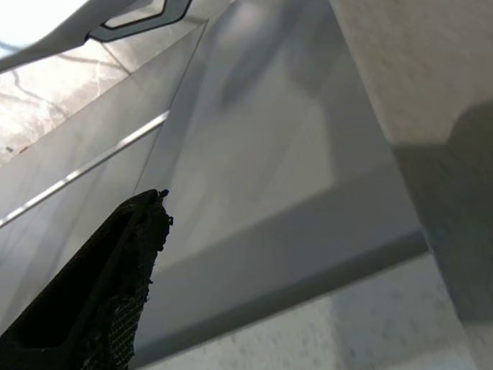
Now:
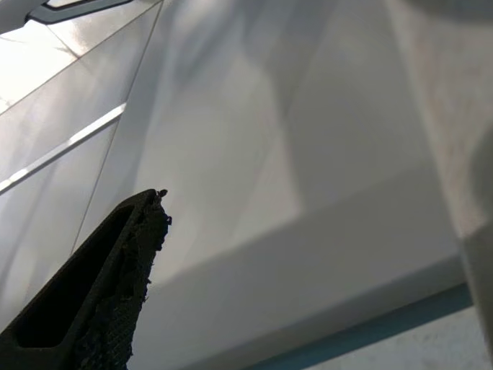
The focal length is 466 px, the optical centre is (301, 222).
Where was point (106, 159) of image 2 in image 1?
[149, 158]
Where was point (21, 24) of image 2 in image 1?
[81, 42]
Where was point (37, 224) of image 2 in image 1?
[85, 217]
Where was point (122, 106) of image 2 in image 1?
[165, 114]
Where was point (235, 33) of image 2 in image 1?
[269, 48]
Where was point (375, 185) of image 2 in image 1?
[378, 173]
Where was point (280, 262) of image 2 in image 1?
[290, 240]
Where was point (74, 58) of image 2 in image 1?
[126, 75]
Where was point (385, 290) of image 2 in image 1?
[377, 259]
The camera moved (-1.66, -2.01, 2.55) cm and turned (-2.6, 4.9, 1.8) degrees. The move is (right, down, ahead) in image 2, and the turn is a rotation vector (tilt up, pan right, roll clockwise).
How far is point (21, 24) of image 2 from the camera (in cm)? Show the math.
In image 1: (81, 42)
Lens distortion: small
With the camera's turn undone = (81, 42) rotated by (2.6, -4.9, -1.8) degrees = (19, 16)
Disparity in y = 16 - 24 = -8 px, too small to triangulate
Estimated depth ≈ 59.9 cm
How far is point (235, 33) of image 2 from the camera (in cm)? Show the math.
In image 1: (269, 48)
Lens distortion: small
With the camera's turn undone = (269, 48) rotated by (2.6, -4.9, -1.8) degrees = (222, 23)
Disparity in x = 222 - 235 = -13 px
Pixels from centre = 222 - 301 = -79 px
Depth = (focal length · move right - pixels from centre · move ahead) / disparity = (466 · (-1.66) - (-79) · 2.55) / (-13) = (-773.56 - (-201.45)) / (-13) = -572.11 / (-13) = 44.0 cm
